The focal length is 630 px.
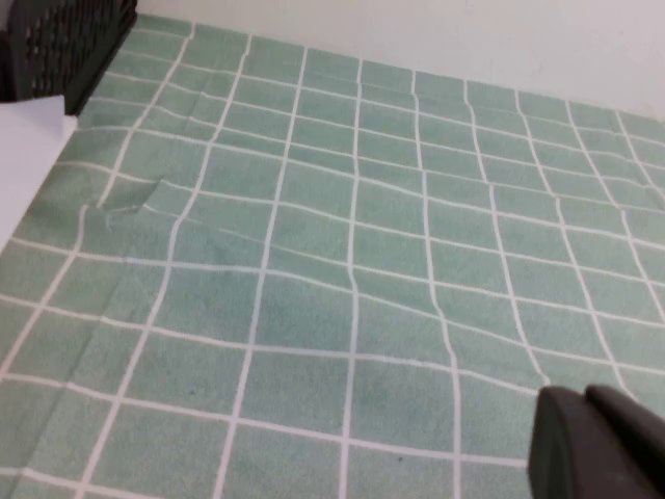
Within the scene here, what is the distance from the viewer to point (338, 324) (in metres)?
0.311

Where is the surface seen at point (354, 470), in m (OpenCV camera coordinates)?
(0.012, 0.087, 0.257)

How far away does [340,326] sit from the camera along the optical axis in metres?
0.311

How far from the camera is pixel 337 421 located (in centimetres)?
27.1

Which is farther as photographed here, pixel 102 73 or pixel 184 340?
pixel 102 73

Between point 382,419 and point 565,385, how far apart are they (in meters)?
0.105

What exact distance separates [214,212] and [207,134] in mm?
80

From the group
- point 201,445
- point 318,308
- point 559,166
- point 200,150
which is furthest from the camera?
point 559,166

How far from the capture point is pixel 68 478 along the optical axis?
229mm

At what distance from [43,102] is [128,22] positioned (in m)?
0.237

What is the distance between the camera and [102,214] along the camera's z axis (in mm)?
332

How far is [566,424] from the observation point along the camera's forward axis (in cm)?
9.6

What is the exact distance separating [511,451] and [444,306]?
0.288 feet

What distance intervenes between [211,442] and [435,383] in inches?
4.31

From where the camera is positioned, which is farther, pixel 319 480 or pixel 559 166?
pixel 559 166

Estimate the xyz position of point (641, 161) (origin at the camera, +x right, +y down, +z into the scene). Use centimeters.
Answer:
(25.9, -7.8, 51.7)

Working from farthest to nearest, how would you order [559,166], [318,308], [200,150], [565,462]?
[559,166] → [200,150] → [318,308] → [565,462]

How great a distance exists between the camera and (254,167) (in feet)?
1.301

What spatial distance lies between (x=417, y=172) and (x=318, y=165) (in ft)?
0.236

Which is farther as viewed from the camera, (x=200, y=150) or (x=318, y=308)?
(x=200, y=150)

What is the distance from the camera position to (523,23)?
521 mm

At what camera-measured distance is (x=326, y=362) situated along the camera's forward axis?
293 millimetres

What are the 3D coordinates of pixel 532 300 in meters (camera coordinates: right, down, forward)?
(0.119, 0.025, 0.362)
